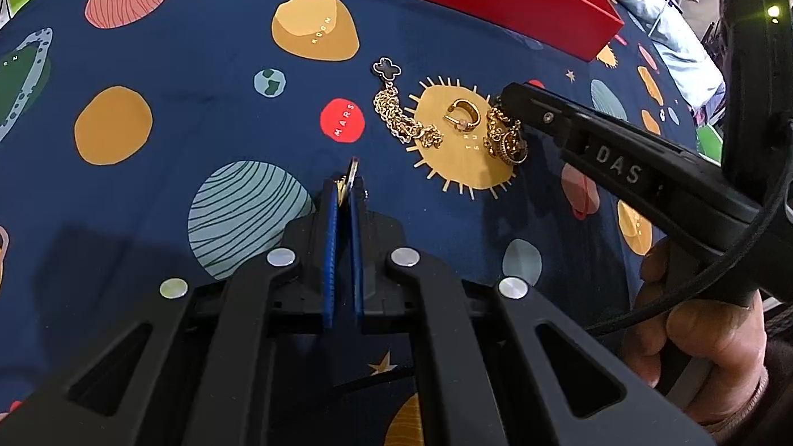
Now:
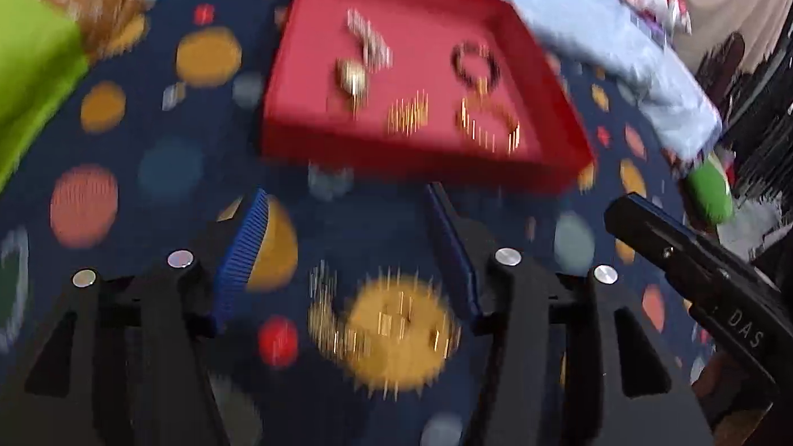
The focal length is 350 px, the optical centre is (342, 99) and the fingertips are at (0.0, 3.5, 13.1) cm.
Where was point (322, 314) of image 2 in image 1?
[389, 101]
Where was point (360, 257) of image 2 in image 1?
[419, 63]
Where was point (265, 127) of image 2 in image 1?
out of view
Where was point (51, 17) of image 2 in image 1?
out of view
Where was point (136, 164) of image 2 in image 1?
out of view
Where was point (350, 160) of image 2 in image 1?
out of view
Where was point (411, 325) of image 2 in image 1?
[478, 131]
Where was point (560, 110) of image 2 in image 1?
out of view
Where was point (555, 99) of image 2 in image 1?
out of view
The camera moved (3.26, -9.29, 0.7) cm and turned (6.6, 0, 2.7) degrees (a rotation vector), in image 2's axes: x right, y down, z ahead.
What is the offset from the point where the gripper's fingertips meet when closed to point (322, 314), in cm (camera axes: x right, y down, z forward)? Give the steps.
In image 1: (389, 101)
Lens distortion: too large to triangulate
Estimated depth ≈ 15.5 cm
Right of the camera ≈ -1.0 cm
Down from the camera ≈ 11.1 cm
Offset = (right, down, depth) − fingertips = (-1.0, 11.1, 15.5) − (0.0, 3.5, 13.1) = (-1.0, 7.6, 2.4) cm
Would the fingertips close on that exact spot? no
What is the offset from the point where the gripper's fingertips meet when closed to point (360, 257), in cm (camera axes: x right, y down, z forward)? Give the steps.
In image 1: (419, 63)
Lens distortion: too large to triangulate
Estimated depth ≈ 18.3 cm
Right of the camera ≈ 1.0 cm
Down from the camera ≈ 8.9 cm
Offset = (right, down, depth) − fingertips = (1.0, 8.9, 18.3) − (0.0, 3.5, 13.1) = (1.0, 5.4, 5.2) cm
Would the fingertips close on that exact spot? no
